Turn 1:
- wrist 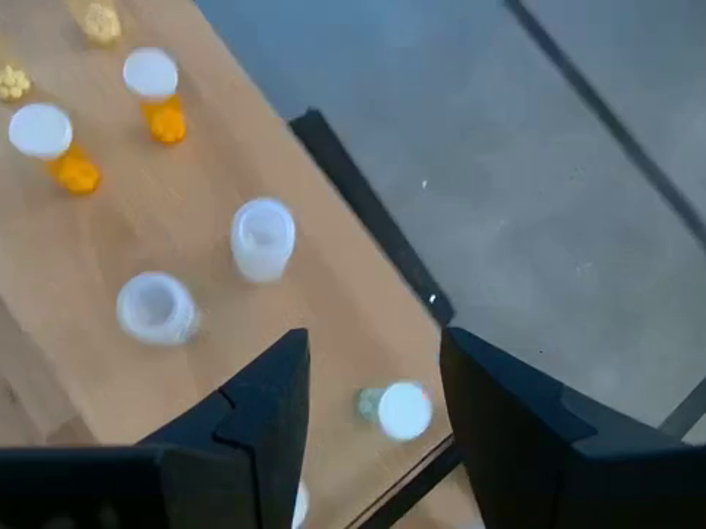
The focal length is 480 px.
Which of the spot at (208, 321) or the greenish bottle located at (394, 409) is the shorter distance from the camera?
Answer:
The greenish bottle located at (394, 409)
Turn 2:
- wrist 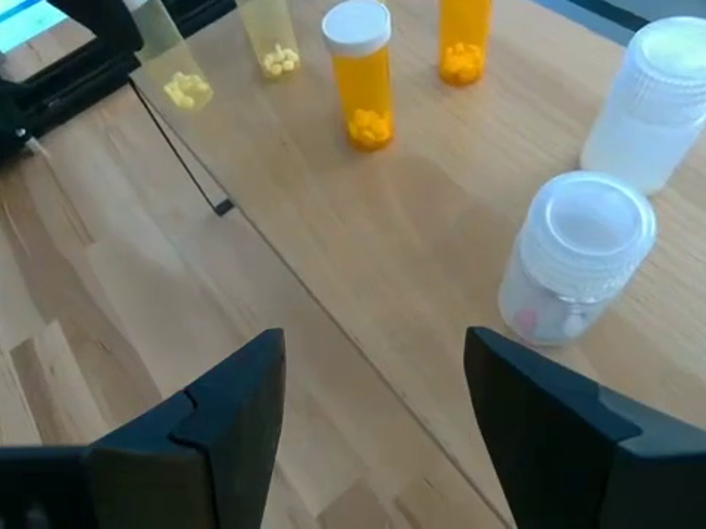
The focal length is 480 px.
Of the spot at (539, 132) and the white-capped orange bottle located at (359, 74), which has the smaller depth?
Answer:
The white-capped orange bottle located at (359, 74)
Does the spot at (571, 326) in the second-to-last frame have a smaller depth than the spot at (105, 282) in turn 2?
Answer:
No
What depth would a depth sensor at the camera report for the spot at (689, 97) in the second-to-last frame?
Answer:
69.8 in
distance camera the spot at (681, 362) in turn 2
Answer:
6.5 in
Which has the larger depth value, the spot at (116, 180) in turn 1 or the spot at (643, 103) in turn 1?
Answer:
The spot at (643, 103) in turn 1
